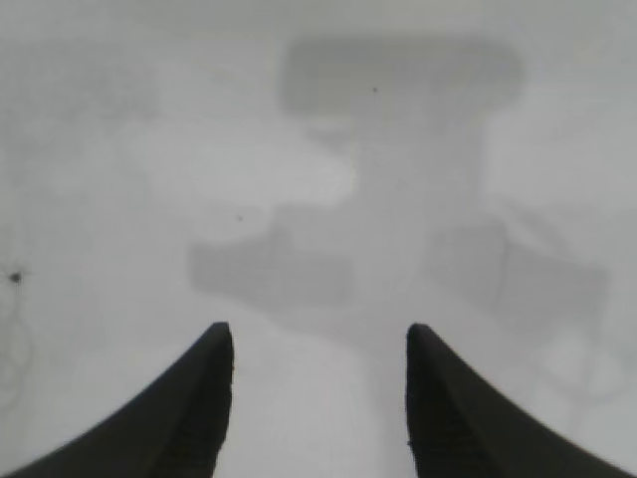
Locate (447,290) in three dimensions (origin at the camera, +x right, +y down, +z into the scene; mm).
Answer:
(75, 37, 305)

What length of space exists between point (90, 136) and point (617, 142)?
33.7 cm

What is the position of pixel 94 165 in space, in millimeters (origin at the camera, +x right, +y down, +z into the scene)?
(-156, -43, 353)

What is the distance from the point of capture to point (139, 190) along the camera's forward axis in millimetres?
345

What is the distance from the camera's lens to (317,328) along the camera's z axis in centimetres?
31.5

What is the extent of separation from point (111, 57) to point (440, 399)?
13.74 inches

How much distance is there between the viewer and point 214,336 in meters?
0.11

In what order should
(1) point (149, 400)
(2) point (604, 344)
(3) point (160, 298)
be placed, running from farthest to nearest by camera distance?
(3) point (160, 298) → (2) point (604, 344) → (1) point (149, 400)

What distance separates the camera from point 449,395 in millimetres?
90

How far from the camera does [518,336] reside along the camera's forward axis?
0.30 meters

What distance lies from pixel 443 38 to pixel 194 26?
0.548ft

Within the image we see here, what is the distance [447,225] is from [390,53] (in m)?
0.12

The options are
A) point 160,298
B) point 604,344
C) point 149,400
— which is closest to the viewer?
point 149,400

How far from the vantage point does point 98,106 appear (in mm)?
358

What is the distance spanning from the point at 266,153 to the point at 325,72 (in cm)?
6.6

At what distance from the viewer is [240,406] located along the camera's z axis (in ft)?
1.03

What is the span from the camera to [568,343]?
291 millimetres

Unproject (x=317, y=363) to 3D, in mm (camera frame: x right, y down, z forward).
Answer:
(-3, 83, 312)

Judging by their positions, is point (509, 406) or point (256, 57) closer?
point (509, 406)

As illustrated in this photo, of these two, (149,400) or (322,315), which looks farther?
(322,315)

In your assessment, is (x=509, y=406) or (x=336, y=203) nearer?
(x=509, y=406)

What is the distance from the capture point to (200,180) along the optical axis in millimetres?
339

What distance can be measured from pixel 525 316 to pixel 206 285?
0.639ft
